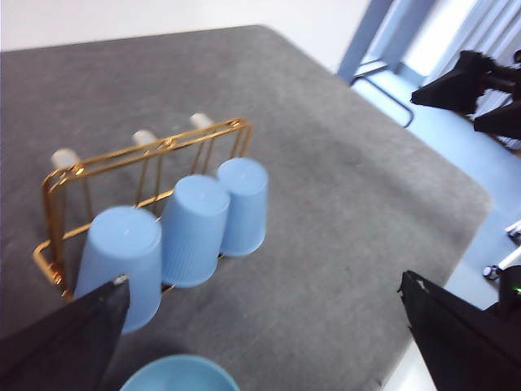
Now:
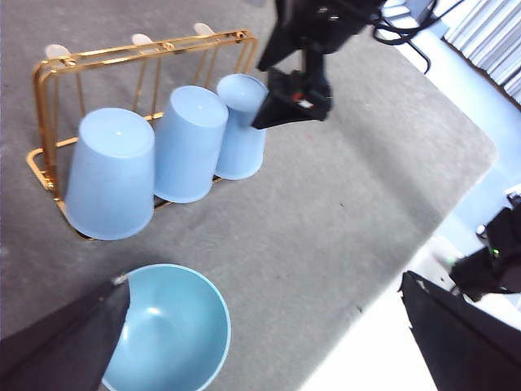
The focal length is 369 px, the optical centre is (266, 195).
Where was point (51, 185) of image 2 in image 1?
[59, 279]
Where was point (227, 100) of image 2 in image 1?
[228, 186]
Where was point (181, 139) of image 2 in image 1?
[186, 228]
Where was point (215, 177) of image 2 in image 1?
[219, 253]
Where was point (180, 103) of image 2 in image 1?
[184, 195]
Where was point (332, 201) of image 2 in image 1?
[337, 266]
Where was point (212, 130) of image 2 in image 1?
[216, 217]
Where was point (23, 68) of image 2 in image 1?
[29, 164]
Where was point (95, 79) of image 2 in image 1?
hidden
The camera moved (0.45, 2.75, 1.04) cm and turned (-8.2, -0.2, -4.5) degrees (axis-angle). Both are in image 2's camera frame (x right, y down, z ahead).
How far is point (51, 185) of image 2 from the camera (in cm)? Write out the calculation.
In image 1: (59, 279)
Lens distortion: small
With the camera's turn undone = (59, 279) rotated by (8.2, 0.2, 4.5) degrees = (61, 209)
Parallax in y = 209 − 185 = 24 px
Pixels from centre = 209 − 195 = 14 px
Depth = (focal length × move down − pixels from centre × move ahead) ÷ parallax = (369 × 2.75 − 14 × 1.04) ÷ 24 = (1014.75 − 14.56) ÷ 24 = 1000.19 ÷ 24 = 41.7 cm
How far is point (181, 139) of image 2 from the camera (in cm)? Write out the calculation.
In image 1: (186, 228)
Lens distortion: small
With the camera's turn undone = (186, 228) rotated by (8.2, 0.2, 4.5) degrees = (187, 169)
Parallax in y = 169 − 139 = 30 px
Pixels from centre = 169 − 195 = -26 px
Depth = (focal length × move down − pixels from centre × move ahead) ÷ parallax = (369 × 2.75 − (-26) × 1.04) ÷ 30 = (1014.75 − (-27.04)) ÷ 30 = 1041.79 ÷ 30 = 34.7 cm
